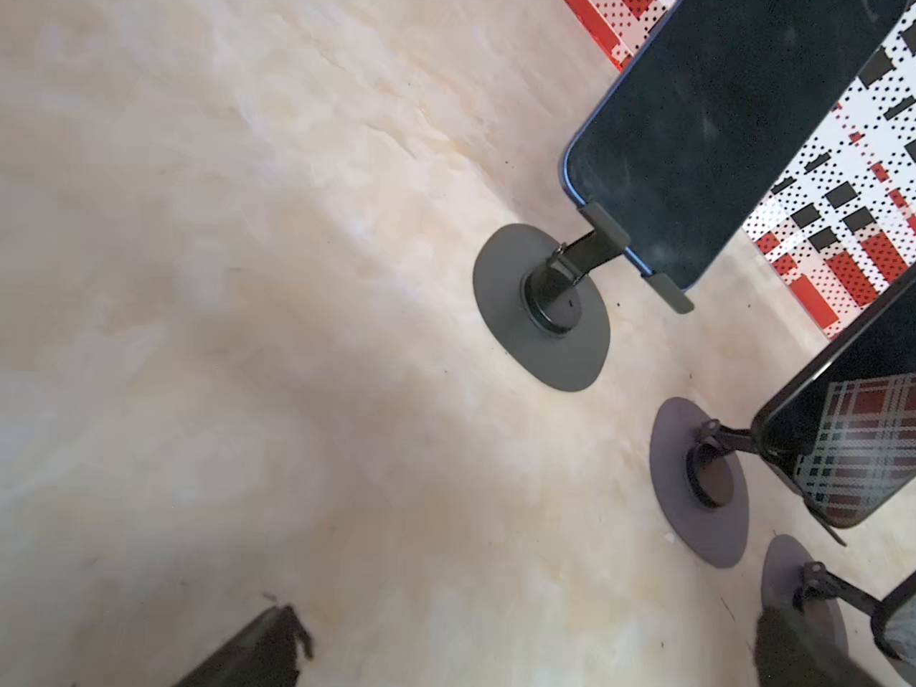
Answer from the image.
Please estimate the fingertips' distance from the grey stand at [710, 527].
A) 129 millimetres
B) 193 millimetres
B) 193 millimetres

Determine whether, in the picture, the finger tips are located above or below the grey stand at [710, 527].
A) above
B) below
B) below

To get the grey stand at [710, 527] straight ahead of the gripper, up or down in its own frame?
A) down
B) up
A) down

